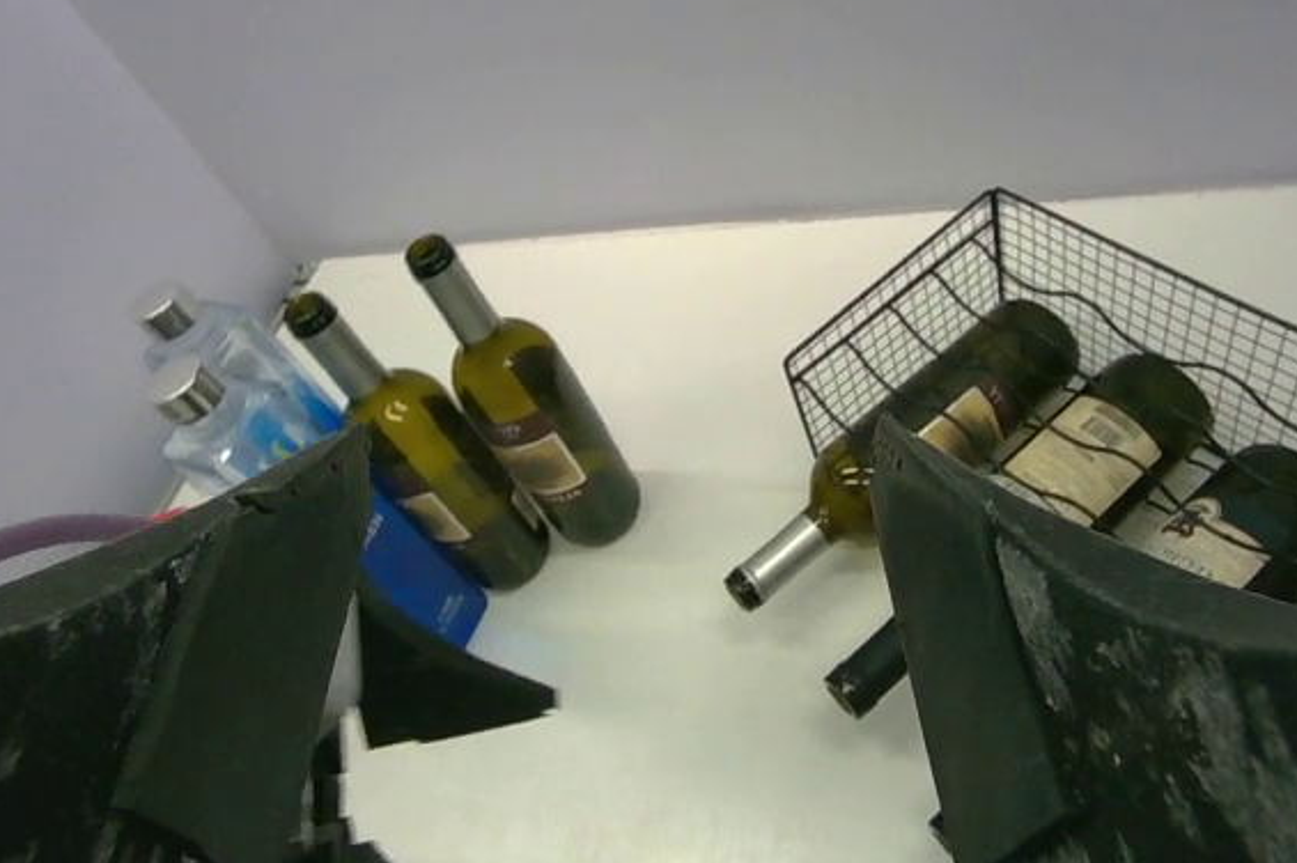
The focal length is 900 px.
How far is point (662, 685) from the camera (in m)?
0.607
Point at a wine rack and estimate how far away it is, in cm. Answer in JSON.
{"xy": [1284, 386], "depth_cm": 60.9}
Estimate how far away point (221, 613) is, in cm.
9.9
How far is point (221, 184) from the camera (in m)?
1.033
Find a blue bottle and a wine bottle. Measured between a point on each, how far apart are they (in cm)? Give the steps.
Blue bottle: at (223, 336), depth ≈ 54.7 cm
Wine bottle: at (979, 386), depth ≈ 59.3 cm
Offset in the image plane ≈ 47.8 cm
Depth offset = 59.3 − 54.7 = 4.6 cm
Distance = √(offset in the image plane² + depth offset²) = √(47.8² + 4.6²) = 48.0 cm
